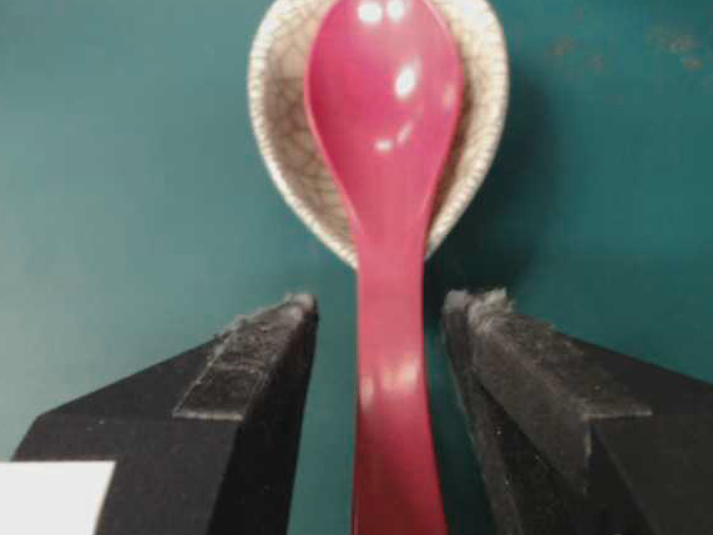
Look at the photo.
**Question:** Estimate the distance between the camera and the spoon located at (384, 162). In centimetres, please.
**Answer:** I'd estimate 19.5 cm.

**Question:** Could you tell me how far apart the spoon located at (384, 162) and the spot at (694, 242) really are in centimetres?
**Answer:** Best guess: 8.1 cm.

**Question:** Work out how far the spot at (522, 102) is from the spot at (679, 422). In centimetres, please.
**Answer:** Straight line: 14.3 cm.

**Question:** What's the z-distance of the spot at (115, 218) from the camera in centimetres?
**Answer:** Approximately 21.5 cm.

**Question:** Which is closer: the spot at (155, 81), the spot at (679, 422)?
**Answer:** The closer one is the spot at (679, 422).

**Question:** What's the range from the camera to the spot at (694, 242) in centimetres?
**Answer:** Roughly 20.4 cm from the viewpoint.

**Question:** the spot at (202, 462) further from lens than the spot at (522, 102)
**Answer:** No.

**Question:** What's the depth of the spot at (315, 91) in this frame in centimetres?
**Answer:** 20.5 cm, roughly.

